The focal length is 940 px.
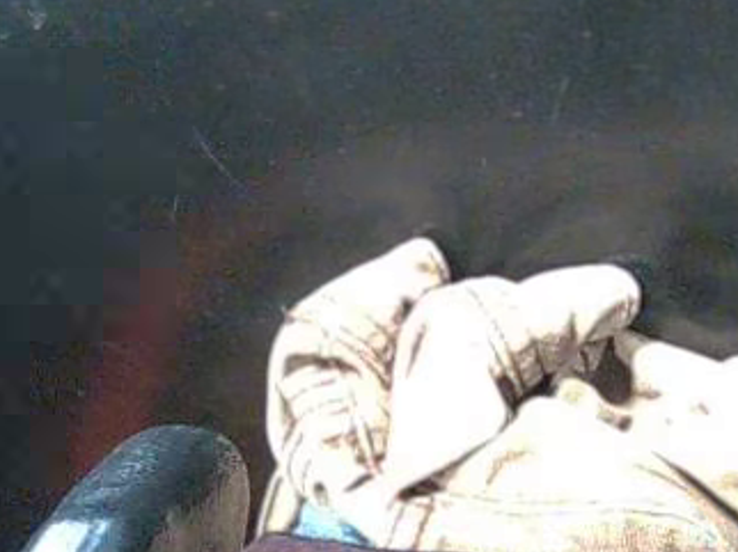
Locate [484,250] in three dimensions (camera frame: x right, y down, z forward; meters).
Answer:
(0.032, -0.007, 0.259)

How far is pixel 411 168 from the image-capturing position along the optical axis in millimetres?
242

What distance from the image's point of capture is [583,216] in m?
0.237

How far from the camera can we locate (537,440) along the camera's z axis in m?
0.231

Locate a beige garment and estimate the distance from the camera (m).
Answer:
(516,404), 0.240 m

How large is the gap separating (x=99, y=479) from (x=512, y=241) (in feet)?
0.593

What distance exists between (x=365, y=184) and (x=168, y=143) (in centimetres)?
4.9

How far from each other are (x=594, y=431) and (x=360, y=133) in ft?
0.309

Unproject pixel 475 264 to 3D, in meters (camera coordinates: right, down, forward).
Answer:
(0.030, -0.003, 0.263)

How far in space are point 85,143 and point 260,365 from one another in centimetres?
8.4

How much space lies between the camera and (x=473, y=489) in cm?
22.7

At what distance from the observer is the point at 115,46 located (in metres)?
0.223

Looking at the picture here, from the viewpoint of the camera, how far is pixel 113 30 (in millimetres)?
221

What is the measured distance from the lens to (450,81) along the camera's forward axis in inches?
8.65

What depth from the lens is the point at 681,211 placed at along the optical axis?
8.80 inches
